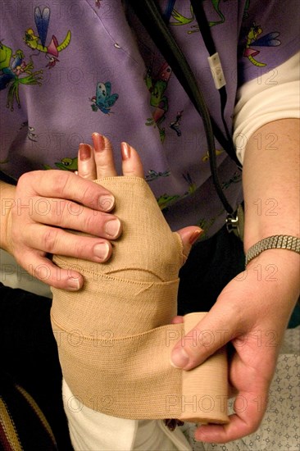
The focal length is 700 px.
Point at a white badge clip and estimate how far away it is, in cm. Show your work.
Location: (216, 70)
Edge pixels: (213, 54), (220, 87)
Size in pixels = √((220 - 213)² + (87 - 54)²) = 34 px
True size ≈ 2.8 cm
Depth = focal length × true size / size in pixels = 700 × 2.8 / 34 = 57.6 cm
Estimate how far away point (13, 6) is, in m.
0.506
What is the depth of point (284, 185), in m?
0.579
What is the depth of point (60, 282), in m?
0.509
